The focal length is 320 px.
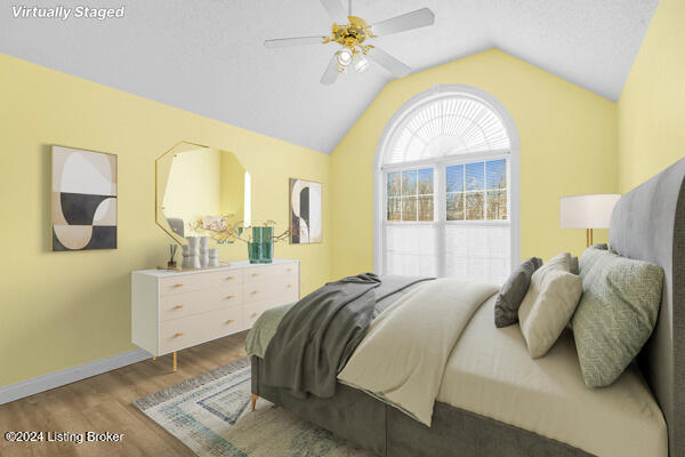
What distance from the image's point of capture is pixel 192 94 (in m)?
3.07

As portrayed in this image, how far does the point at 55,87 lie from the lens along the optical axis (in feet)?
7.80

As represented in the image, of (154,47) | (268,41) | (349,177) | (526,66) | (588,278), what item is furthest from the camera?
(349,177)

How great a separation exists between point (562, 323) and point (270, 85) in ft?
11.0

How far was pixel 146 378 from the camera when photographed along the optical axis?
8.21ft

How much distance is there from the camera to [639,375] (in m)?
1.21

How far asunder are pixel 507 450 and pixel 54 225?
10.1ft

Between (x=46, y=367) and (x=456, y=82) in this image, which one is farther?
(x=456, y=82)

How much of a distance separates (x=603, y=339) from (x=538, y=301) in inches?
10.9

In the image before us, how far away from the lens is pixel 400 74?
2.48 m

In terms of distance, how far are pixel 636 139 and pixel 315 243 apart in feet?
11.9

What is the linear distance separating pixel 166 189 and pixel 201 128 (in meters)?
0.75

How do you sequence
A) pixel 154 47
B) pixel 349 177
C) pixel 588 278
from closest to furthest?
1. pixel 588 278
2. pixel 154 47
3. pixel 349 177

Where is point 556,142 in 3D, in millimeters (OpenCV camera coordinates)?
(2239, -901, 3357)

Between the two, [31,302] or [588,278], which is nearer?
[588,278]

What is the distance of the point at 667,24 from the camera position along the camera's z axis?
1.75 metres

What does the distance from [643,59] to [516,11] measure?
1020 mm

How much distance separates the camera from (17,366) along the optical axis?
7.31 feet

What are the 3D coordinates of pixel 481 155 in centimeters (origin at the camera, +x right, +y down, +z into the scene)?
(168, -88, 388)

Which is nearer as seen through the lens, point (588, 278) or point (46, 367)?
point (588, 278)

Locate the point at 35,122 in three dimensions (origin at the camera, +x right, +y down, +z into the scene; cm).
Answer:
(-219, -75, 229)

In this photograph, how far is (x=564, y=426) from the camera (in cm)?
107

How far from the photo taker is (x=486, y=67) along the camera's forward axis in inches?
146
